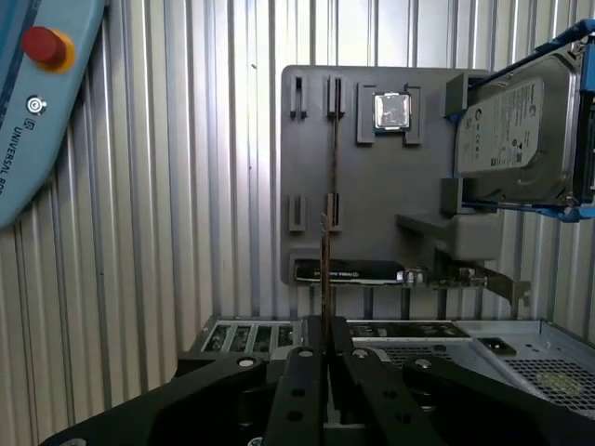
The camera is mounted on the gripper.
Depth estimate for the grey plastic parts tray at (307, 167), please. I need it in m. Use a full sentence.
Along the camera's viewing axis, the grey plastic parts tray at (307, 167) is 0.361 meters out.
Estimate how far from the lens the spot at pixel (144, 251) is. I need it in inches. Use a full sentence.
In camera coordinates, the spot at pixel (144, 251) has a depth of 14.7 inches.
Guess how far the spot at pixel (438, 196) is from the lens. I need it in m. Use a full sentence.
The spot at pixel (438, 196) appears at a camera distance of 0.367 meters.
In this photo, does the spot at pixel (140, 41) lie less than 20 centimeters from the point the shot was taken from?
nope
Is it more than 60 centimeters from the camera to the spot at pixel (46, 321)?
nope
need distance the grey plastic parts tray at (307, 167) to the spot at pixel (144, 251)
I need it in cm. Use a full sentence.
Taking depth into account, the grey plastic parts tray at (307, 167) and the spot at pixel (144, 251) are 18.5 centimeters apart.
